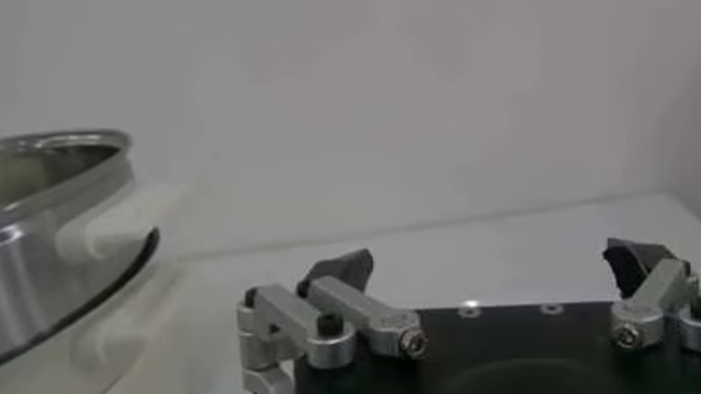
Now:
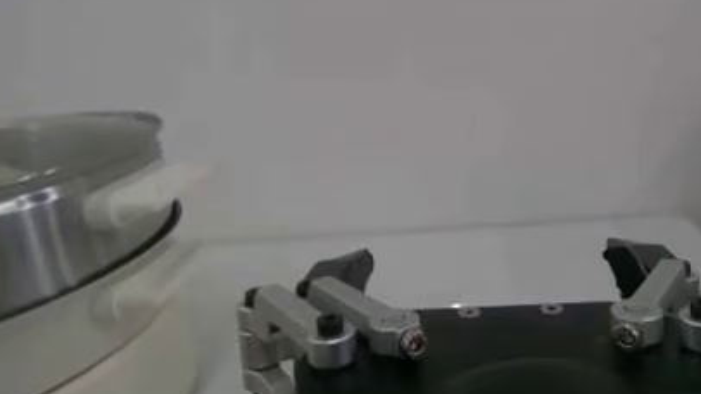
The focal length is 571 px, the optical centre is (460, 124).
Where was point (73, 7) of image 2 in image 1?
[11, 18]
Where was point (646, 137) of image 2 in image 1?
[626, 119]
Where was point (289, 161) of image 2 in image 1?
[262, 169]
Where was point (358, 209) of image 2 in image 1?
[338, 214]
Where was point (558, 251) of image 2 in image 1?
[549, 241]
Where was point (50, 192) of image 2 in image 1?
[14, 230]
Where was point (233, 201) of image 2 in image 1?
[205, 215]
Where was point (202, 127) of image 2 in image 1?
[166, 139]
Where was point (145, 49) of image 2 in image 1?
[97, 59]
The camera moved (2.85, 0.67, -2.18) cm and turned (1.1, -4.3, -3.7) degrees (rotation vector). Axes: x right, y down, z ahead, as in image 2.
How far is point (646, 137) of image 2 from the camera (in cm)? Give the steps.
Same point in image 1: (626, 119)
Lens distortion: small
Corrected for the turn = (626, 119) rotated by (-1.1, 4.3, 3.7) degrees = (673, 142)
Disparity in x = 673 - 646 = 27 px
Pixels from centre = 673 - 460 = 213 px
Depth = (focal length * move right - pixels from centre * move ahead) / disparity = (571 * 2.85 - 213 * (-2.18)) / 27 = (1627.35 - (-464.34)) / 27 = 2091.69 / 27 = 77.5 cm
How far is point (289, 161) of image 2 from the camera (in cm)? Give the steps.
Same point in image 1: (262, 169)
Lens distortion: small
Corrected for the turn = (262, 169) rotated by (-1.1, 4.3, 3.7) degrees = (306, 168)
Disparity in x = 306 - 289 = 17 px
Pixels from centre = 306 - 460 = -154 px
Depth = (focal length * move right - pixels from centre * move ahead) / disparity = (571 * 2.85 - (-154) * (-2.18)) / 17 = (1627.35 - 335.72) / 17 = 1291.63 / 17 = 76.0 cm
